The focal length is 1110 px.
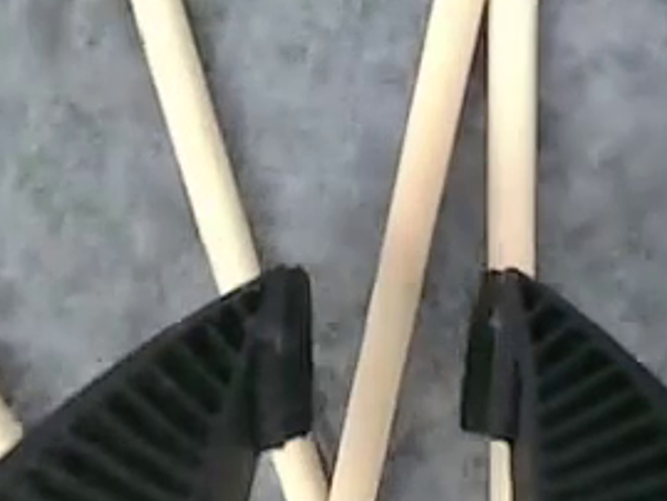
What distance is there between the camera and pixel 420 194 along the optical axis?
13.6cm

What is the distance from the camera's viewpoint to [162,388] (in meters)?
0.109

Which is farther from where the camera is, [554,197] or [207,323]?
[554,197]

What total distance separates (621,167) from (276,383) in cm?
5.1

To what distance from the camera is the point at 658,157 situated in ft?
0.445

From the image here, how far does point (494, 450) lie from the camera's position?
14.5 centimetres

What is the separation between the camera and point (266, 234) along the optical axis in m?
0.139

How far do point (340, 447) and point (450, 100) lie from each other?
4.6 cm

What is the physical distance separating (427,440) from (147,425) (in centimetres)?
5.2

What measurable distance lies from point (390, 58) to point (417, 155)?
0.012 m

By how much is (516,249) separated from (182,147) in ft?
0.138

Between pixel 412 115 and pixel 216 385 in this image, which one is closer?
pixel 216 385

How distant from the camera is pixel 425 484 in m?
0.148

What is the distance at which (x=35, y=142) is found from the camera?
0.135 meters

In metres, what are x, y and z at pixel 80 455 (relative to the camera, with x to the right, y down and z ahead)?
(-0.021, 0.017, 0.100)

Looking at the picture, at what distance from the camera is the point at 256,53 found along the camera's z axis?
5.20 inches

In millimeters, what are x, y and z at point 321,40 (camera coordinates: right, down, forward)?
(-2, -25, 132)

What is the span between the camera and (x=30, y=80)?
0.133 m

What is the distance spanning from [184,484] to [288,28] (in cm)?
5.7

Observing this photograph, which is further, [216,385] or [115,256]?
[115,256]

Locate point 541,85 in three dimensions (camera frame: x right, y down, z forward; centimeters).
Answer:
(2.5, -2.0, 13.3)
